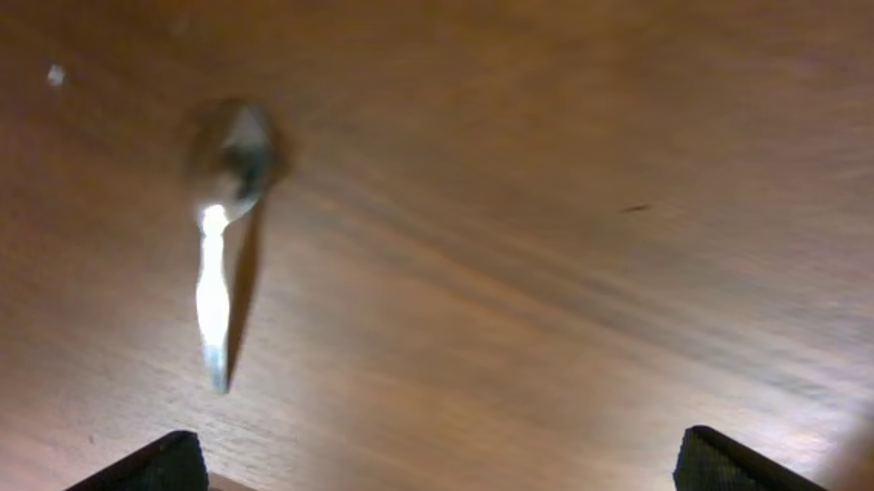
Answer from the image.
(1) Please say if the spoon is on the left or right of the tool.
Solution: left
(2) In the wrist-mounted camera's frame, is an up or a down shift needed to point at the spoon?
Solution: up
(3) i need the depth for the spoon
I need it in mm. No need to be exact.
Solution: approximately 176 millimetres
